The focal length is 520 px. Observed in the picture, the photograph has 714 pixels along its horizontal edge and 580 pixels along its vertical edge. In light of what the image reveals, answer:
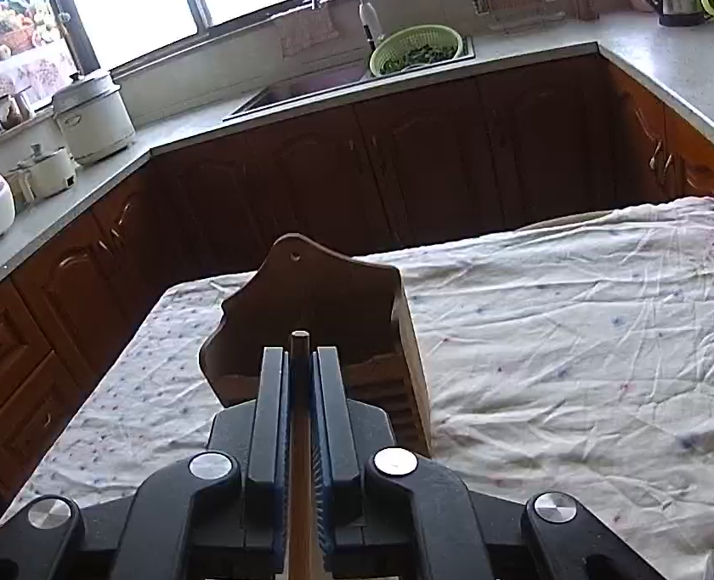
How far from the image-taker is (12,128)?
158.4 cm

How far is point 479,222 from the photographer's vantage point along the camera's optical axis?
154.1 centimetres

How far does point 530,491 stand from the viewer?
13.81 inches

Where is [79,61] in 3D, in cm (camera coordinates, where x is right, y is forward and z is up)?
(-135.9, 214.2, 111.0)

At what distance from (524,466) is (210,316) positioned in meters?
0.455

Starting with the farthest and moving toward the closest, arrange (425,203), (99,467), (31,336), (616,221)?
(425,203) → (31,336) → (616,221) → (99,467)

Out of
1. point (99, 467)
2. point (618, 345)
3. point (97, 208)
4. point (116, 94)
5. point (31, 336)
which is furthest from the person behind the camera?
point (116, 94)

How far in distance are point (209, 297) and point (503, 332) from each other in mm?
415

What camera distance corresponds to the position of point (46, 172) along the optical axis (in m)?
1.407

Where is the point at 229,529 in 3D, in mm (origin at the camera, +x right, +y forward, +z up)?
(-19, 74, -38)

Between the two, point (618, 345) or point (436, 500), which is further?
point (618, 345)

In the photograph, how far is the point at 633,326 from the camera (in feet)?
1.467

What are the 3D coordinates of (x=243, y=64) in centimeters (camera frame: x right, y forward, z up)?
(-44.7, 193.6, 90.6)

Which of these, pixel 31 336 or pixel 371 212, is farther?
pixel 371 212

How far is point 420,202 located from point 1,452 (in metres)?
1.327

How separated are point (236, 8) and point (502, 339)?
2074 millimetres

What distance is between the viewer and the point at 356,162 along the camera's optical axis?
1.503 metres

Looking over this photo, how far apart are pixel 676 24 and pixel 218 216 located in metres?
1.558

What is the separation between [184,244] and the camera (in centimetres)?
177.2

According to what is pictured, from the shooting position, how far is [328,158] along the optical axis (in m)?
1.512

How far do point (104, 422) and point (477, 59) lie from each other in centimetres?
126.0

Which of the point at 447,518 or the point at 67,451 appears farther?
the point at 67,451

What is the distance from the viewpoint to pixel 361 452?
0.300 ft
